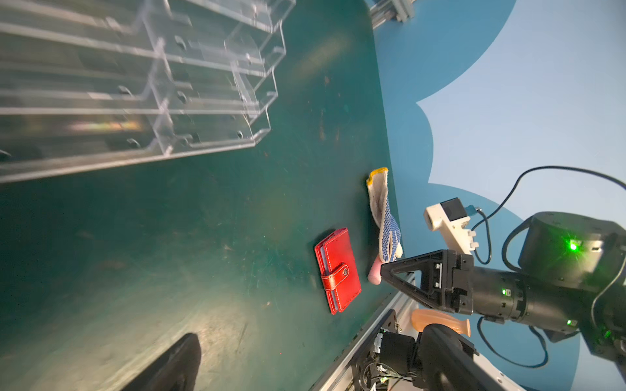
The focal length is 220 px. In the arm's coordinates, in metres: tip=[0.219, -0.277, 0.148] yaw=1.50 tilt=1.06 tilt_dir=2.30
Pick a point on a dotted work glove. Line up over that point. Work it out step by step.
Dotted work glove: pixel (383, 216)
Where the gripper would land: (181, 298)
Error right in the image ≈ 0.351 m
Error up in the image ≈ 0.103 m
Image right, in the arm's axes = (cos(yaw), sin(yaw)) = (cos(1.50), sin(1.50)) = (0.071, 0.997)
Image up, in the arm's axes = (-sin(yaw), cos(yaw)) = (-0.997, 0.071)
Move = error right * image right + error up * image up = 0.351 * (0.071, 0.997) + 0.103 * (-0.997, 0.071) = (-0.078, 0.357) m
Goal = tip + move = (0.219, -0.277) + (-0.078, 0.357) = (0.141, 0.080) m
Distance to move = sqrt((-0.078)^2 + 0.357^2) = 0.365 m
Lined up already (within 0.02 m)? 0.365 >= 0.02, so no
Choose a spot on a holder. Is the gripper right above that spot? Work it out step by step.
Holder: pixel (338, 270)
Where the gripper would land: (181, 298)
Error right in the image ≈ 0.203 m
Error up in the image ≈ 0.011 m
Image right, in the arm's axes = (cos(yaw), sin(yaw)) = (cos(1.50), sin(1.50)) = (0.071, 0.997)
Image up, in the arm's axes = (-sin(yaw), cos(yaw)) = (-0.997, 0.071)
Move = error right * image right + error up * image up = 0.203 * (0.071, 0.997) + 0.011 * (-0.997, 0.071) = (0.003, 0.203) m
Goal = tip + move = (0.219, -0.277) + (0.003, 0.203) = (0.222, -0.074) m
Distance to move = sqrt(0.003^2 + 0.203^2) = 0.203 m
Lined up (within 0.02 m)? 0.203 >= 0.02, so no
